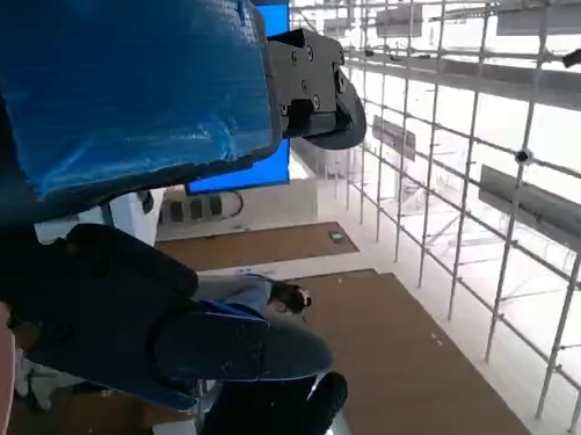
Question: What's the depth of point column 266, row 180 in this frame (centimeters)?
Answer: 134.4 cm

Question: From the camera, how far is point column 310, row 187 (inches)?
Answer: 149.2 in

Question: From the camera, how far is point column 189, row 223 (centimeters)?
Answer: 359.0 cm

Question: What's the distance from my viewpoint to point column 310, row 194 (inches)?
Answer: 149.5 in

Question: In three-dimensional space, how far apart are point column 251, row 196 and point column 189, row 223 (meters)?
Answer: 0.533 m

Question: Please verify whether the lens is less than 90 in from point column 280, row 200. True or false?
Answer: false

